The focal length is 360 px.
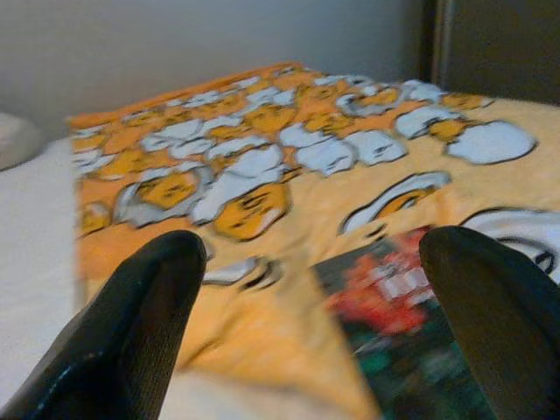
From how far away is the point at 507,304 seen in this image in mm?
68

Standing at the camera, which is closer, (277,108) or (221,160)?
(221,160)

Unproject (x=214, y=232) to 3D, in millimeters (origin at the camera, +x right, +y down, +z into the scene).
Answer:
(-91, 28, 468)

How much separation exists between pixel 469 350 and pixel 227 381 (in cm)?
25.4

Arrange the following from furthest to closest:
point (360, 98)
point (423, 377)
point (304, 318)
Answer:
point (360, 98) → point (304, 318) → point (423, 377)

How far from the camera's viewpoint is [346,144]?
0.63 meters

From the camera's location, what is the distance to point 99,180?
68.9cm

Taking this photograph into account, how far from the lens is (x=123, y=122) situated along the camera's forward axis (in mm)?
1001

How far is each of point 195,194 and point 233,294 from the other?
0.28 meters

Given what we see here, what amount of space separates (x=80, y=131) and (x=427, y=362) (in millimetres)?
1065

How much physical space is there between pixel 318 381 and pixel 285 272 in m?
0.11

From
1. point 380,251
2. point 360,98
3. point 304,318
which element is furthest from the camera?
point 360,98

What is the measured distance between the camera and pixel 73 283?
444mm

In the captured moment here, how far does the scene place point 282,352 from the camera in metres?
0.27

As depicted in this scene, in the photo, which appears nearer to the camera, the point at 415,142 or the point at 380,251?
the point at 380,251

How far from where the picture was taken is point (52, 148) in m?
0.94

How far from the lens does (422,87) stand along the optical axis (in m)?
0.82

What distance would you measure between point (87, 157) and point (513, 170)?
837mm

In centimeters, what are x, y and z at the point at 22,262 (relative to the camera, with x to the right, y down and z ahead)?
(-37.5, 7.4, 50.6)

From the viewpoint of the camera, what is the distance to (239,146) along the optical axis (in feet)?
2.35

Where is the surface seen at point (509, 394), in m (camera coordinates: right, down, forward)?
(0.044, 0.036, 0.070)

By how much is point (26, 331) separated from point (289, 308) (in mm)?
305

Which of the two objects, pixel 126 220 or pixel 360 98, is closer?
pixel 126 220
